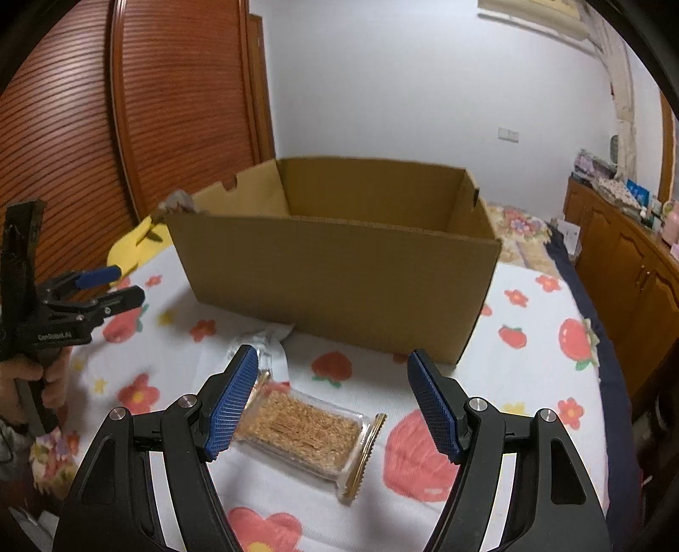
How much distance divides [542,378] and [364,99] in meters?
2.069

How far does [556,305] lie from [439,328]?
0.701 feet

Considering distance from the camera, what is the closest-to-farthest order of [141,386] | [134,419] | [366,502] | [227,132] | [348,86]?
[134,419] < [366,502] < [141,386] < [227,132] < [348,86]

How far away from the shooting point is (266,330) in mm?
230

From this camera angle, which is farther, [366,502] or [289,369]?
[289,369]

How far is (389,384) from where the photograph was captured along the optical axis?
197mm

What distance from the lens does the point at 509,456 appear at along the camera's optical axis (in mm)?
126

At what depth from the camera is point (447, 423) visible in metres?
0.068

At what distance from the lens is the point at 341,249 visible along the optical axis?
0.172 meters

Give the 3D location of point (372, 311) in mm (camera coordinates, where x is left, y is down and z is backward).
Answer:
(-30, 23, -197)

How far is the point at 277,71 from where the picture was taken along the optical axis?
1665 mm

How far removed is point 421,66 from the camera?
131.7 centimetres

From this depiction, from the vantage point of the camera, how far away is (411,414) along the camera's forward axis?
173 mm

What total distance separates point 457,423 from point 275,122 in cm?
247.2

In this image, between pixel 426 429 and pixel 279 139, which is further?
pixel 279 139

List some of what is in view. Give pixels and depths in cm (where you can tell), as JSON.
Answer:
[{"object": "clear-wrapped rectangular golden-brown snack bar", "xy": [304, 431]}, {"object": "silvery crumpled foil snack packet", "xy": [265, 342], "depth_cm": 21.7}]

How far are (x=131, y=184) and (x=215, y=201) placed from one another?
24.95 inches

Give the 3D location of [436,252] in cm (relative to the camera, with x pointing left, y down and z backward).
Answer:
(-6.2, -1.7, -14.8)
